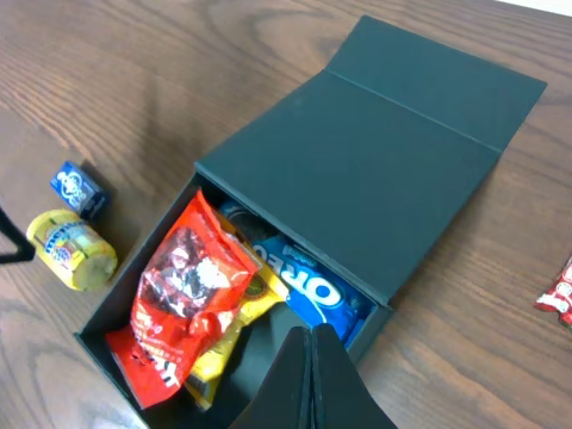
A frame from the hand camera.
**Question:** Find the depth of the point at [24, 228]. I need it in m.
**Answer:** approx. 0.519 m

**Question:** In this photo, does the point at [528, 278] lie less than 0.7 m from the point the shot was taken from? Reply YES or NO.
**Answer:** YES

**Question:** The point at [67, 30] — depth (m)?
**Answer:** approx. 0.603 m

